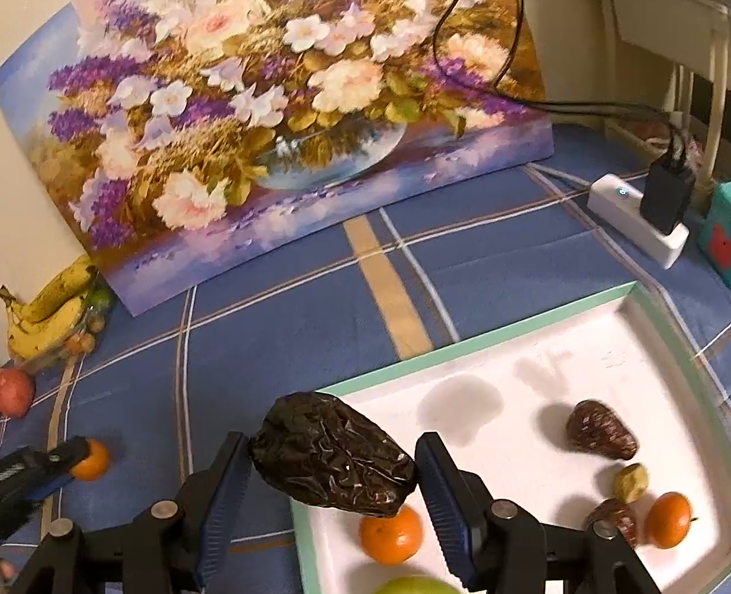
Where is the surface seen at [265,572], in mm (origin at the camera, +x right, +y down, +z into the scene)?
(-64, 182, 183)

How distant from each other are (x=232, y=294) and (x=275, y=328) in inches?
3.31

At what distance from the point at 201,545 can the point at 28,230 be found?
54.8cm

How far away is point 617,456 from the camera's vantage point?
0.172 meters

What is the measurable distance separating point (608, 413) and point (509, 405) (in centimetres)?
7.2

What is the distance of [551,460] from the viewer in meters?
0.195

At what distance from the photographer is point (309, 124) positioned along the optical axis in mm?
337

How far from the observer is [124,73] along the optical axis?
25.3 cm

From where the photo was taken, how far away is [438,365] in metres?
0.244

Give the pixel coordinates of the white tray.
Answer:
(687, 354)

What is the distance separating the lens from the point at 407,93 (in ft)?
1.112

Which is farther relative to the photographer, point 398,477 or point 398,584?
point 398,584

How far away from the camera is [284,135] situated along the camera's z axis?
339mm

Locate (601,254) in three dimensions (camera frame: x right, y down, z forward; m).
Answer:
(0.226, -0.047, 0.293)

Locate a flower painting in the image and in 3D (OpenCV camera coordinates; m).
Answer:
[271,94], at (-0.086, -0.205, 0.313)

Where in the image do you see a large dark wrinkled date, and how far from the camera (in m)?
[331, 463], 0.098 m

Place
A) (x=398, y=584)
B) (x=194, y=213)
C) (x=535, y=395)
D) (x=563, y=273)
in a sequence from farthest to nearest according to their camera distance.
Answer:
(x=194, y=213)
(x=563, y=273)
(x=535, y=395)
(x=398, y=584)

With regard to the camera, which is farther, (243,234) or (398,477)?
(243,234)

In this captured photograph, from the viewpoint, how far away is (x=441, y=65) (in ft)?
1.073

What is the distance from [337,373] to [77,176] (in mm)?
354
